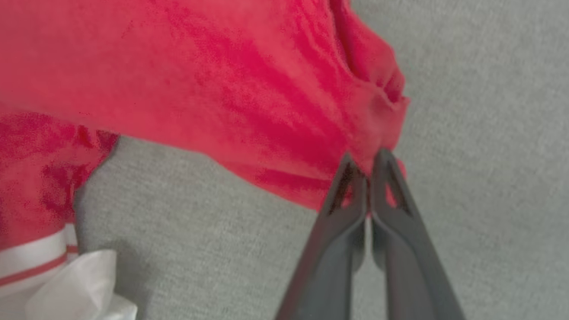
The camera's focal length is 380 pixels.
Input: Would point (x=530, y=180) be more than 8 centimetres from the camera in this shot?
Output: yes
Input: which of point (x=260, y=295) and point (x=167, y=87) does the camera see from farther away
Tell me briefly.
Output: point (x=260, y=295)
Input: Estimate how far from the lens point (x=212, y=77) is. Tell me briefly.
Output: 16.6 centimetres from the camera.
